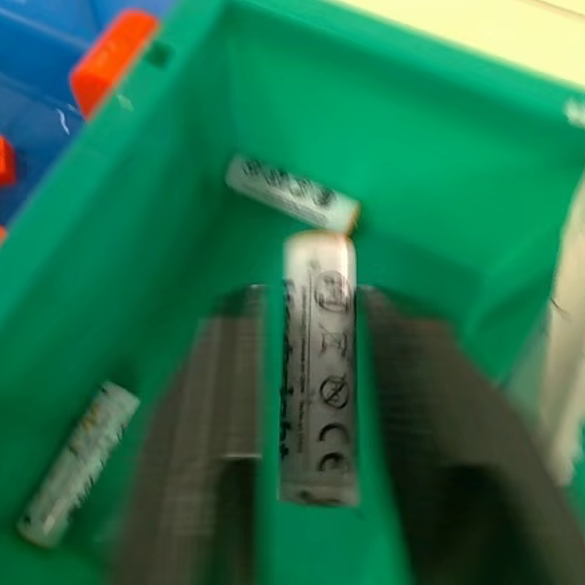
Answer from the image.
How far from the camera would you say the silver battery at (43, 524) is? 15.9 cm
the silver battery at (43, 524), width 1.4 cm
